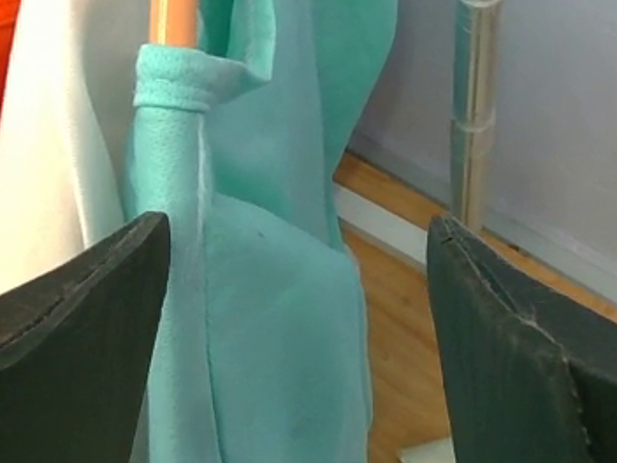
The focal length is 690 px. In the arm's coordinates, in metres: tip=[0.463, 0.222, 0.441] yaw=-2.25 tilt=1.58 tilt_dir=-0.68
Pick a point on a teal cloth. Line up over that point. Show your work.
Teal cloth: pixel (254, 428)
Spot straight below the gripper: (322, 403)
Offset right in the picture ≈ -0.016 m
Offset up in the picture ≈ -0.020 m
Picture right, in the arm's axes = (cos(yaw), sin(yaw)) = (cos(-2.25), sin(-2.25)) = (-0.628, -0.778)
Picture up, in the arm's axes = (-sin(yaw), cos(yaw)) = (0.778, -0.628)
Move = offset right * picture right + offset up * picture up = -0.016 * (-0.628, -0.778) + (-0.020) * (0.778, -0.628) = (-0.006, 0.025) m
Goal = tip + move = (0.463, 0.222) + (-0.006, 0.025) = (0.457, 0.247) m
Distance to move = sqrt((-0.006)^2 + 0.025^2) = 0.026 m
Lined up before the move (within 0.02 m)? 0.026 >= 0.02, so no
